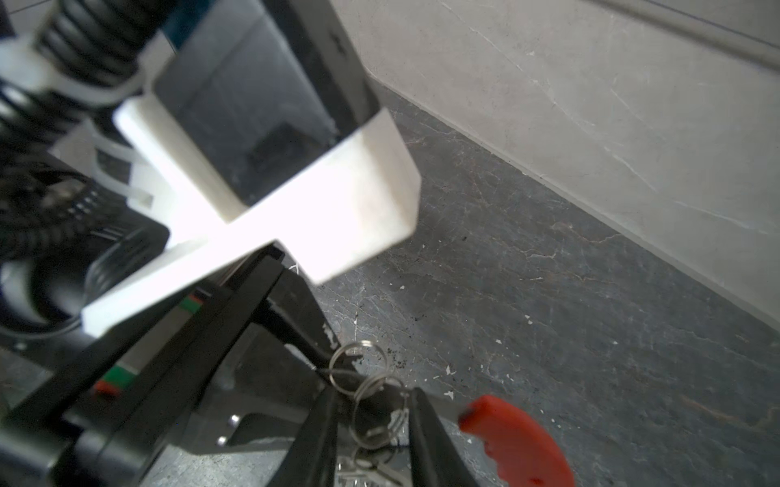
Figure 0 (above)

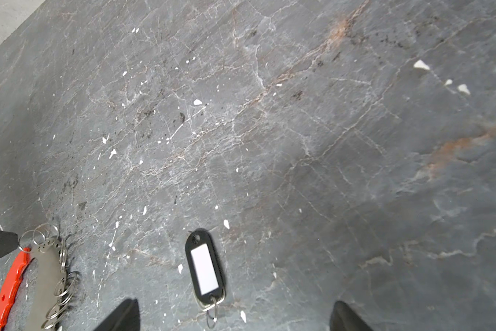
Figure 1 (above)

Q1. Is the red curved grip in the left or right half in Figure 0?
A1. Right.

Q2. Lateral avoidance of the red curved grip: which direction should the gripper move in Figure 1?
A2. Right.

